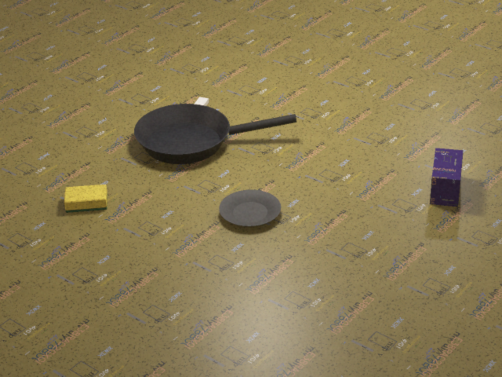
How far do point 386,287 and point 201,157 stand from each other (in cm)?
63.2

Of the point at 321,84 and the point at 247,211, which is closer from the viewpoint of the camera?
the point at 247,211

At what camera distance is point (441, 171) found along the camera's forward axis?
8.366 feet

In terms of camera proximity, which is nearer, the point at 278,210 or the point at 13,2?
the point at 278,210

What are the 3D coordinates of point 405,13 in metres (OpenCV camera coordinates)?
(0.469, -0.528, 3.383)

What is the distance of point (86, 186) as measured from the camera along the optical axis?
261.8cm

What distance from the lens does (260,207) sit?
2.575 metres

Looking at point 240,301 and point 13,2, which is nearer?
point 240,301

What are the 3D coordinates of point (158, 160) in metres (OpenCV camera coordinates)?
(-0.227, -0.069, 2.755)

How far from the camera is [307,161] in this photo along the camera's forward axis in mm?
2735

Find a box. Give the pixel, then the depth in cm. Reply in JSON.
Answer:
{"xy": [446, 177], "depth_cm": 253.1}

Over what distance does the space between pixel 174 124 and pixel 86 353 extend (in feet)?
2.797

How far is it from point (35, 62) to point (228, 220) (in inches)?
38.57

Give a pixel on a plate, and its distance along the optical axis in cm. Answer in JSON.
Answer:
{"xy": [249, 207], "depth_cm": 257.6}

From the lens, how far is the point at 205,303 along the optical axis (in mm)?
2311

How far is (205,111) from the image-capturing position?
9.436 ft

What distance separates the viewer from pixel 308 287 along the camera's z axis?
2.343 meters

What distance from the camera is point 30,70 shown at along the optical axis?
3.154 meters

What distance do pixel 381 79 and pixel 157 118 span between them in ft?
2.091
